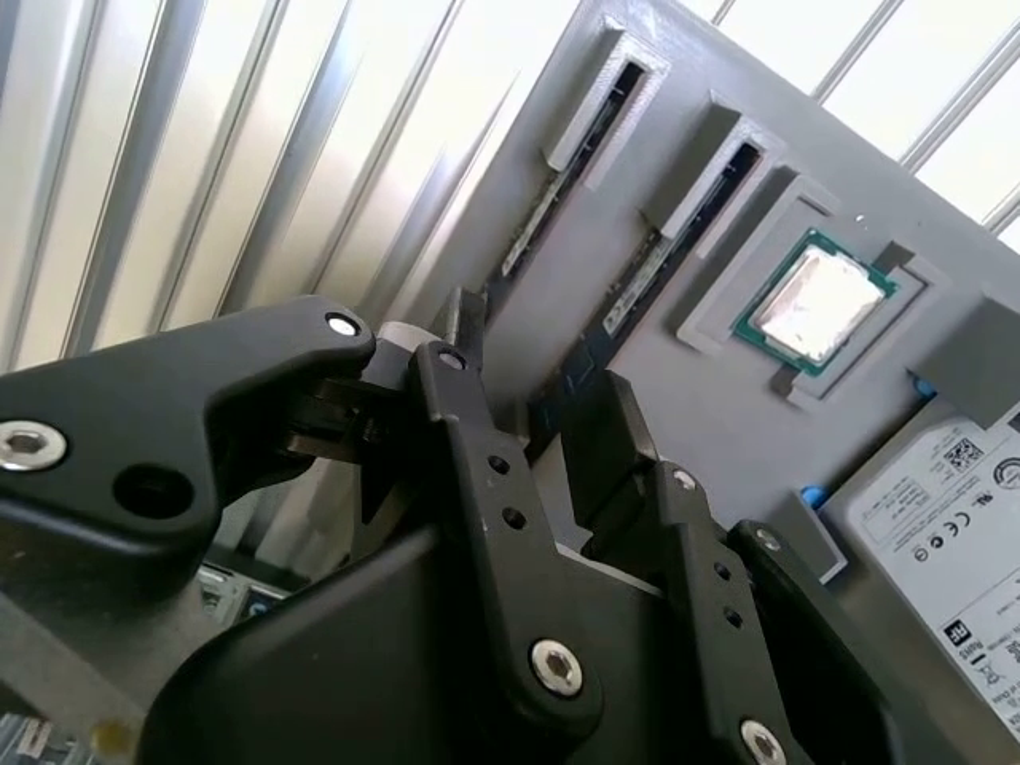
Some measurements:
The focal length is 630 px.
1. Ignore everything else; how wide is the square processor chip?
3.6 centimetres wide.
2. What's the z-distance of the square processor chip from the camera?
The depth is 19.0 centimetres.
